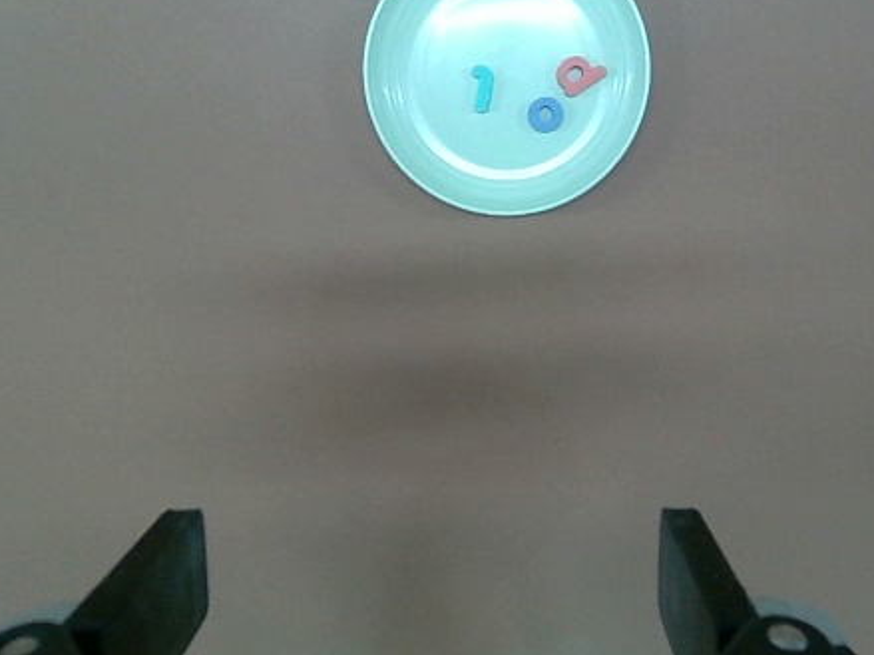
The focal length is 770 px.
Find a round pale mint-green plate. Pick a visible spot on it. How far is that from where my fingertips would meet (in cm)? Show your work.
Where the fingertips would meet: at (435, 527), depth ≈ 16.4 cm
Round pale mint-green plate: at (474, 26), depth ≈ 54.5 cm
Ahead = object depth - fingertip depth = 54.5 - 16.4 = 38.1 cm
Right of the fingertips ≈ 0.4 cm
Down from the fingertips ≈ -21.0 cm
Straight-line distance = √(ahead² + right² + down²) = √(38.1² + 0.4² + (-21.0)²) = 43.5 cm
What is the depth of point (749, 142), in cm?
56.6
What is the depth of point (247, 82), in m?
0.56
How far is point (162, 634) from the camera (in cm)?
13.0
